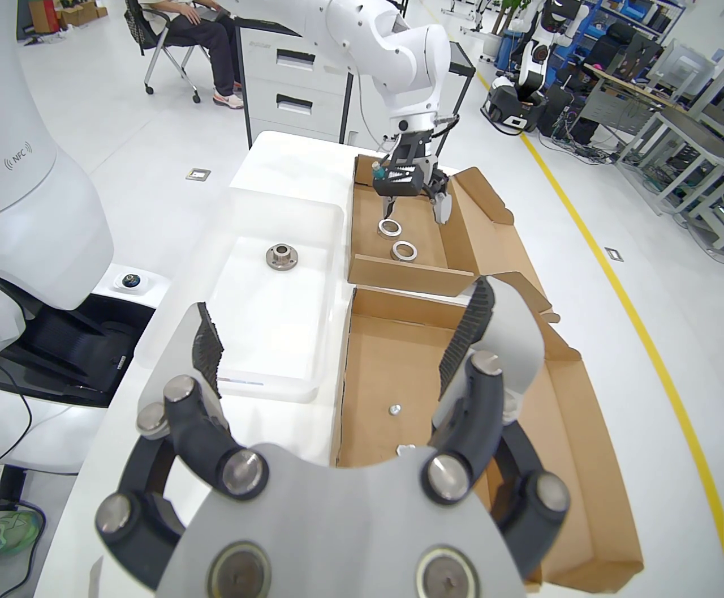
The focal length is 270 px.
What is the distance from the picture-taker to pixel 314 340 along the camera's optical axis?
1.347 ft

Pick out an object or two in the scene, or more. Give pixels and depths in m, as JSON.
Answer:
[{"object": "screw", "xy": [395, 409], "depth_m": 0.361}]

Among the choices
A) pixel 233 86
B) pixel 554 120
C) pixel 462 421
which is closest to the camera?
pixel 462 421

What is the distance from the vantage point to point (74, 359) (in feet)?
2.28

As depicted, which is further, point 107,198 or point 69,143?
point 69,143

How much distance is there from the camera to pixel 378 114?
3.045 feet

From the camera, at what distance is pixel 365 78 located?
84.8cm

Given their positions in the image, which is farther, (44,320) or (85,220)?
(44,320)

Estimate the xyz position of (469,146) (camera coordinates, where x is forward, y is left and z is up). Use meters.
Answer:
(2.502, -1.171, 1.361)

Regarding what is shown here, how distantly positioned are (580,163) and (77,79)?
5.11 meters

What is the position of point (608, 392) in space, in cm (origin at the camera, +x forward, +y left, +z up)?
(124.7, -131.5, -51.0)

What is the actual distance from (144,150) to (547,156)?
3714mm

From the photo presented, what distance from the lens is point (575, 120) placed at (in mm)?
2969

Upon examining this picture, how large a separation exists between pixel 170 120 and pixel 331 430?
2.63 m

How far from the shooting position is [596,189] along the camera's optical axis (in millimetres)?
2533

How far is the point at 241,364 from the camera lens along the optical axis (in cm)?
37.4

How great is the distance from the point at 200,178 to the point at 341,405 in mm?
1879

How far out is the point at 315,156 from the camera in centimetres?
70.4
